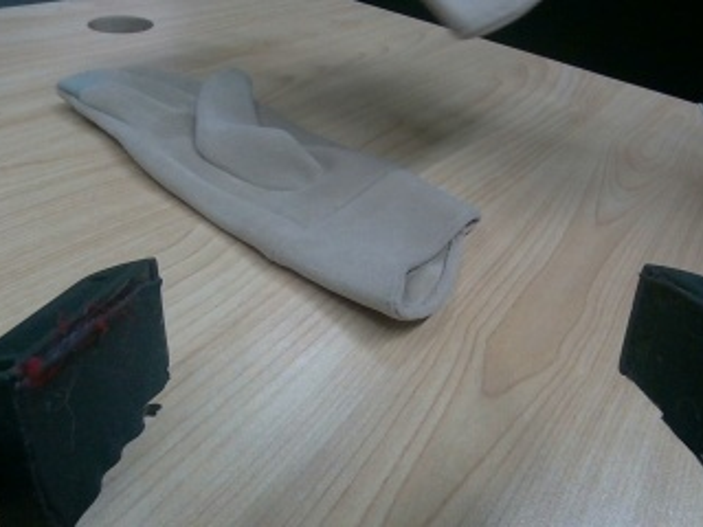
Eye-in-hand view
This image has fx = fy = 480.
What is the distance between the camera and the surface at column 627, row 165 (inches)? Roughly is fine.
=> 11
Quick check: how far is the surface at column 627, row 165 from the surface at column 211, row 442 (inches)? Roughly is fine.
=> 11
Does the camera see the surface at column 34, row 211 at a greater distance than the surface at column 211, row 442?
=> yes
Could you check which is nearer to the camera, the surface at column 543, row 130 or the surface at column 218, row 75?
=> surface at column 218, row 75
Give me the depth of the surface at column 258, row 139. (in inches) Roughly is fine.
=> 9
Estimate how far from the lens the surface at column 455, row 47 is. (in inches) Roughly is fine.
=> 17
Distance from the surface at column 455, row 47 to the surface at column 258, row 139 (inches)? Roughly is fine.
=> 11
